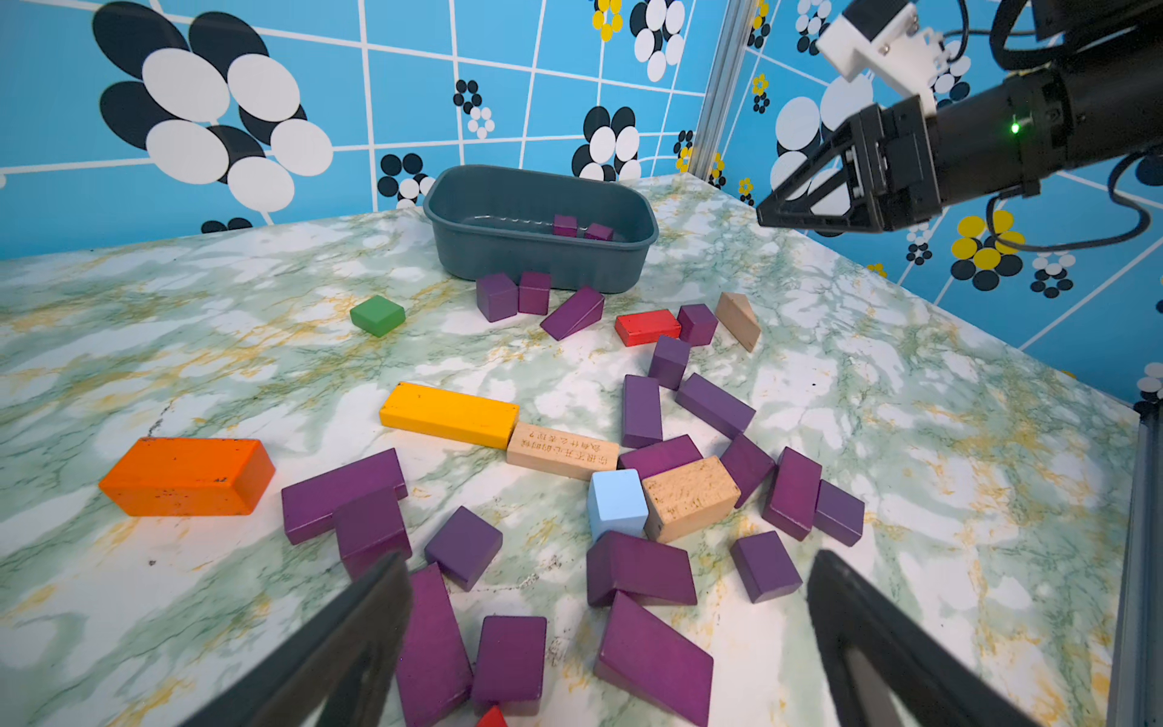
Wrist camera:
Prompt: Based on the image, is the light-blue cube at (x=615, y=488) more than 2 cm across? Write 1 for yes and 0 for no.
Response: 1

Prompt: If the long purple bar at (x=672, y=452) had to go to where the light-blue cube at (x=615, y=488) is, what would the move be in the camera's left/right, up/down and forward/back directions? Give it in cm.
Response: left by 4.3 cm, then down by 0.9 cm, then back by 4.7 cm

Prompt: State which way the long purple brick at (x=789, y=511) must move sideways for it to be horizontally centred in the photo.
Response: left

